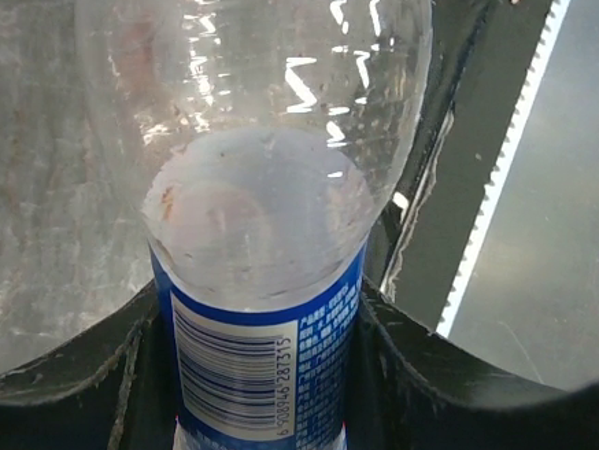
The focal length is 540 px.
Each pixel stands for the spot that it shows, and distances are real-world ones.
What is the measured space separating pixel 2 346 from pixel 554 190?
37.0 cm

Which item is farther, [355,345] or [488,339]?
[488,339]

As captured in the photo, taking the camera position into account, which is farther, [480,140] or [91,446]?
[480,140]

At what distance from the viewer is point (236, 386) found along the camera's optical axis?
98 millimetres

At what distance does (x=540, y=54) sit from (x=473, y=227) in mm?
134

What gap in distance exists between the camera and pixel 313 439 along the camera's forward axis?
11.2 cm

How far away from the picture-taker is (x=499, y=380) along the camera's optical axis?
7.9cm

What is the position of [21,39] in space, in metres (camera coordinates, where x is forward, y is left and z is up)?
(0.239, 0.129, 0.086)

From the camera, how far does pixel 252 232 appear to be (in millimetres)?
80

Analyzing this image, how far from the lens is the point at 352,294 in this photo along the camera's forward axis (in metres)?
0.101

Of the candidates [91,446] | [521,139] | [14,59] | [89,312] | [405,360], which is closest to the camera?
[91,446]

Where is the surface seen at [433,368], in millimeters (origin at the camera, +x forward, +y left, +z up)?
(84, -20, -22)

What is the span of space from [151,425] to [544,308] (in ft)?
1.224

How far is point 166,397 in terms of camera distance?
0.362 ft

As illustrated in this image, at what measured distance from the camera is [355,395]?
11.6cm

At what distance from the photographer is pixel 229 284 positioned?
0.085 metres

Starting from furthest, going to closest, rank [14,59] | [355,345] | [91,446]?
[14,59]
[355,345]
[91,446]

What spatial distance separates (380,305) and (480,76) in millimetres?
287

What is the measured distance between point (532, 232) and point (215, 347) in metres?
0.351

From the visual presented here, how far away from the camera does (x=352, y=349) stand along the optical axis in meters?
0.116

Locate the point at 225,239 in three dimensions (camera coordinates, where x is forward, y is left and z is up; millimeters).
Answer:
(81, 11, -2)

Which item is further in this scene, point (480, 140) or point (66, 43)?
point (480, 140)

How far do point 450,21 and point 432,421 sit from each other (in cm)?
32.9
